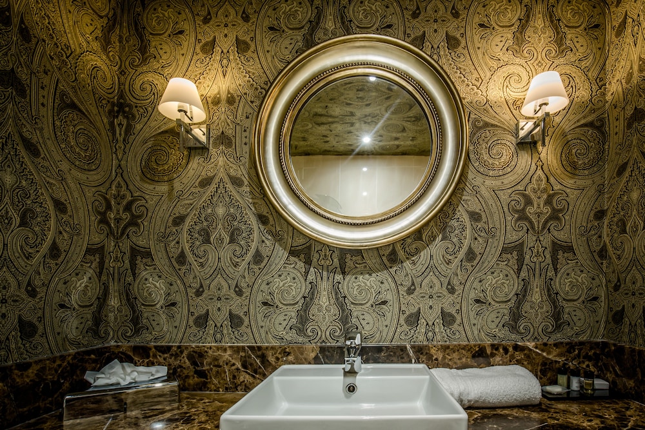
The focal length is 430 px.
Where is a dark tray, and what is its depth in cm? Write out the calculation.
Position in the image: (580, 396)
Edge pixels: (542, 396), (616, 396)
Size in pixels = 616 - 542 = 74 px
Physical size ≈ 22.0 cm
Distance from the camera = focal length * physical size / size in pixels = 430 * 22.0 / 74 = 127.8 cm
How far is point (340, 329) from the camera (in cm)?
139.9
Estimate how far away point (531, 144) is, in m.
1.44
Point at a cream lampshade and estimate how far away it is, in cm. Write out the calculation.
Position in the image: (544, 95)
Edge pixels: (525, 116), (560, 78)
Size in pixels = sqrt((560 - 525)^2 + (116 - 78)^2) = 52 px
Physical size ≈ 16.1 cm
Distance from the camera = focal length * physical size / size in pixels = 430 * 16.1 / 52 = 133.1 cm
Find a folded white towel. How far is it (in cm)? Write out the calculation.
Position in the image: (491, 386)
Edge pixels: (430, 371), (541, 390)
Size in pixels = sqrt((541 - 430)^2 + (390 - 371)^2) = 113 px
Physical size ≈ 31.7 cm
Distance from the camera = focal length * physical size / size in pixels = 430 * 31.7 / 113 = 120.6 cm
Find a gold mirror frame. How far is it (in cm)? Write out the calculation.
Position in the image: (329, 71)
Edge pixels: (275, 206), (443, 71)
Size in pixels = sqrt((443 - 275)^2 + (206 - 71)^2) = 216 px
Physical size ≈ 72.0 cm
Distance from the camera = focal length * physical size / size in pixels = 430 * 72.0 / 216 = 143.3 cm
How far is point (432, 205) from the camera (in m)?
1.40
